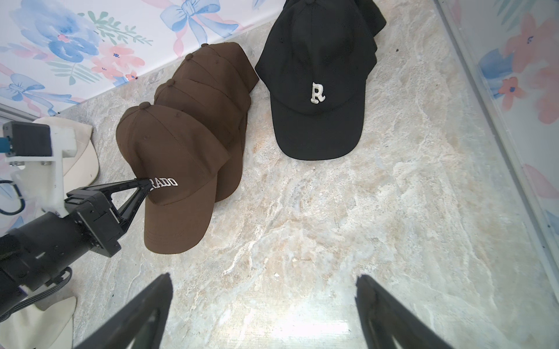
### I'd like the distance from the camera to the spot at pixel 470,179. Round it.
The camera is 12 inches from the spot at pixel 470,179.

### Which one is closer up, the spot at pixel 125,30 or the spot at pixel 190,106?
The spot at pixel 190,106 is nearer.

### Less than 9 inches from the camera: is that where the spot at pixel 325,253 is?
No.

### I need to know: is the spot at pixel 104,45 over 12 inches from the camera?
Yes.

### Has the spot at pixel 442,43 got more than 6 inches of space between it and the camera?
Yes.

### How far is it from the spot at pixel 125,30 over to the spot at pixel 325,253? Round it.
About 25 inches, straight-line.

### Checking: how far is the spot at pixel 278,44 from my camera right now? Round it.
Approximately 14 inches.

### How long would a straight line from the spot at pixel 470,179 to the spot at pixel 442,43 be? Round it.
About 9 inches, straight-line.

